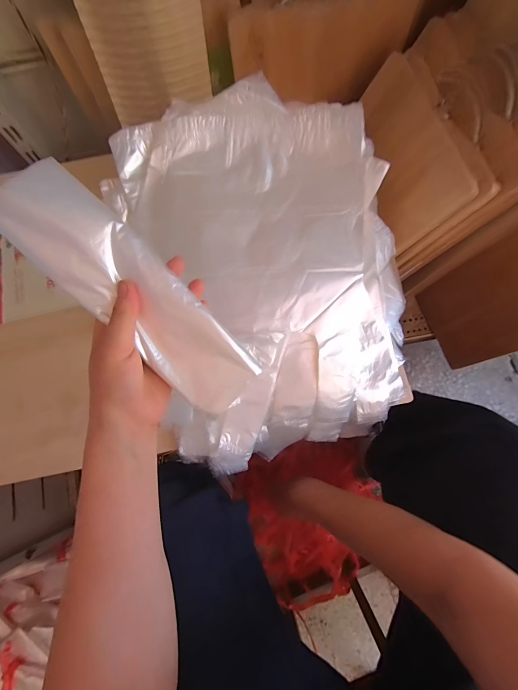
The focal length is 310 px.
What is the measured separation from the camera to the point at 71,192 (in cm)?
23.2

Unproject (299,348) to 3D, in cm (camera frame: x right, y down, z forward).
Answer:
(4.8, 0.4, 36.6)

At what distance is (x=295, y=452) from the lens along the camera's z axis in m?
0.737

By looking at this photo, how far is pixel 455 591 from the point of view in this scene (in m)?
0.269

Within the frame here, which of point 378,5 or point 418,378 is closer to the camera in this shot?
point 378,5

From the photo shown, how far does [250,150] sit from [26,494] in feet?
2.355

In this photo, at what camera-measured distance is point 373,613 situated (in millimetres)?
600

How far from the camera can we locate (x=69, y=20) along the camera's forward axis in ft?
1.383

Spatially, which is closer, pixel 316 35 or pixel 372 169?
pixel 372 169

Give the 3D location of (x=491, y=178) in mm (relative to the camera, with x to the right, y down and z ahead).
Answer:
(283, -203, 379)

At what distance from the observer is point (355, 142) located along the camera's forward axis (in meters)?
0.362

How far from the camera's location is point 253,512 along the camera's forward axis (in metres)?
0.713

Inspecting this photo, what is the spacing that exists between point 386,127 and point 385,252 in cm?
21.2

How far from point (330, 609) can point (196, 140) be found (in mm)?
915

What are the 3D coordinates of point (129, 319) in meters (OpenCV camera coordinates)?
(-0.102, -0.020, 0.244)

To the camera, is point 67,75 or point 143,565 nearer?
point 143,565

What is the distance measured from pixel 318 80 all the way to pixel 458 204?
1.024 feet

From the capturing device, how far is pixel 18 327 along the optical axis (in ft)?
1.677

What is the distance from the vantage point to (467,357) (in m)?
0.630

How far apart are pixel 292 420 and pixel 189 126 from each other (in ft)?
1.240

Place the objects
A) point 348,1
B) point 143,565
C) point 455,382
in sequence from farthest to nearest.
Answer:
1. point 455,382
2. point 348,1
3. point 143,565

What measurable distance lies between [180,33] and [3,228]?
1.329 ft

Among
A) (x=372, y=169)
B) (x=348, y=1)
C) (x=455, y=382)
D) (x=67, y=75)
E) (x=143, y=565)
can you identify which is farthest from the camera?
(x=455, y=382)
